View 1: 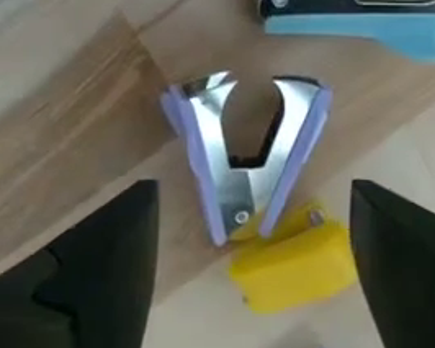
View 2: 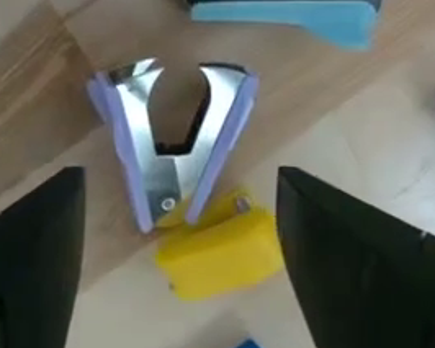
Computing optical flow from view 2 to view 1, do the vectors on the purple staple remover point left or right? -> right
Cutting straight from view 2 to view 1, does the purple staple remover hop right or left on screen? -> right
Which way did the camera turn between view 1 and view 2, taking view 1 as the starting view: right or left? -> right
